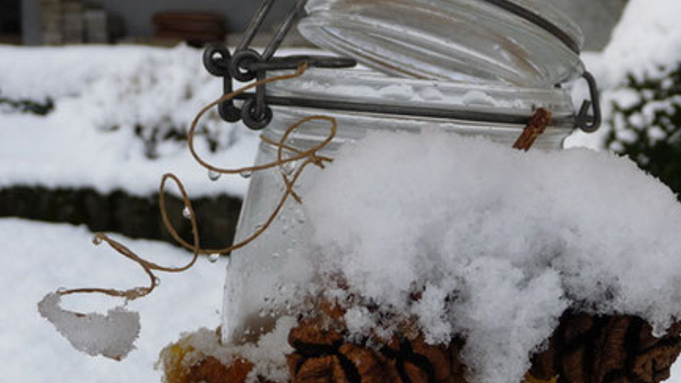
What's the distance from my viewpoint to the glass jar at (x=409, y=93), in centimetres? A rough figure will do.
38 cm or so.

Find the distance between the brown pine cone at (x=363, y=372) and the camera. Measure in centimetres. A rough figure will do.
34 cm from the camera.

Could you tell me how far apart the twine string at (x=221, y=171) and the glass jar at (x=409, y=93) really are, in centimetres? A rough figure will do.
roughly 6 cm

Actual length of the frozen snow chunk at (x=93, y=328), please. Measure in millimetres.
That's around 32 mm.

